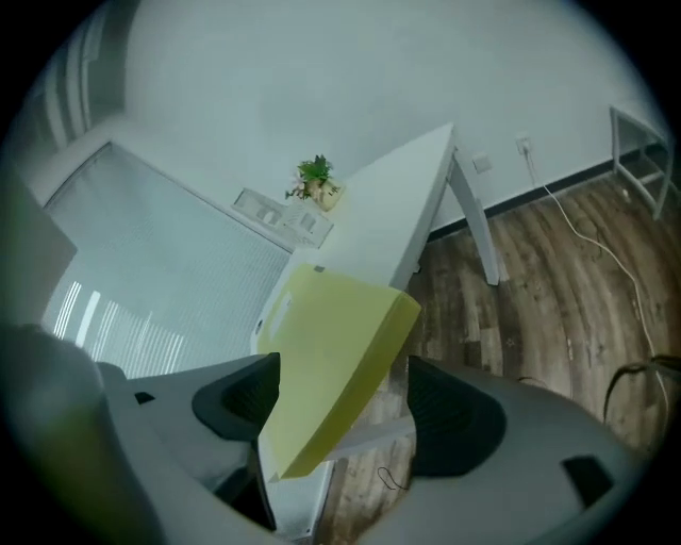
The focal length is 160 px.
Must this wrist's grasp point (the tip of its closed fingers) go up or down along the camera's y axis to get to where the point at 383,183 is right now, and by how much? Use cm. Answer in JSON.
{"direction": "up", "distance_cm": 26.1}

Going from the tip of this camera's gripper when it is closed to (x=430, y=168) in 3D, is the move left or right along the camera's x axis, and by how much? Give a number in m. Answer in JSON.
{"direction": "right", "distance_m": 0.164}

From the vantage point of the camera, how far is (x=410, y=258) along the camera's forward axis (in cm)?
19.8

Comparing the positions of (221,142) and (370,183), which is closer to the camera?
(370,183)

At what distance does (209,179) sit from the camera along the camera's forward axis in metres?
0.81

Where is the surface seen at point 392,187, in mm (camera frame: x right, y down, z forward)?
(107, -174, 301)

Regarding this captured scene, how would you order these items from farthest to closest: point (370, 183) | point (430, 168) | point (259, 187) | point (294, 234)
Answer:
1. point (259, 187)
2. point (294, 234)
3. point (370, 183)
4. point (430, 168)

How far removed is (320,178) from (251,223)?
674mm

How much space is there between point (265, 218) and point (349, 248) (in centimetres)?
39.7

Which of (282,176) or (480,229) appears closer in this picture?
(480,229)

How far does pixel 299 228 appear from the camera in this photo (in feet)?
1.36

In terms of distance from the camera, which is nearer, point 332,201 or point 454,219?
point 332,201

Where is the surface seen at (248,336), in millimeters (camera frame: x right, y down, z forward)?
(-491, 346, 758)

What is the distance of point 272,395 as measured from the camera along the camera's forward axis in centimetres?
7.2

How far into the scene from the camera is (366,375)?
0.12 m

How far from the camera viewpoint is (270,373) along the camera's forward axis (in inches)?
2.87

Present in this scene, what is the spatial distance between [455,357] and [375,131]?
1.11 m

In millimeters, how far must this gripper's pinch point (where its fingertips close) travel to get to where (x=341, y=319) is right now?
56

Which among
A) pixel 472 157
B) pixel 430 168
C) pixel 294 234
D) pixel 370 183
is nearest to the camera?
pixel 430 168

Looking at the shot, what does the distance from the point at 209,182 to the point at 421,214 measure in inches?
49.58

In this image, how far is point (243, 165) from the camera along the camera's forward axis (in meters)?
0.84

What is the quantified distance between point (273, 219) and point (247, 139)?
68.4cm

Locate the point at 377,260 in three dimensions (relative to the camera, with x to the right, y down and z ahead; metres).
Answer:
(0.054, -0.017, 0.229)

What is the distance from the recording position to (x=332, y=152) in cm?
72.5

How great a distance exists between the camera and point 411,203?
22.8 centimetres

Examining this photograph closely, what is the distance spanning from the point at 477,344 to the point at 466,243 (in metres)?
0.57

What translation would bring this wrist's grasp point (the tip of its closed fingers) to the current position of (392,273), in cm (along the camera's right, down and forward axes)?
(7.1, -5.2, 8.8)
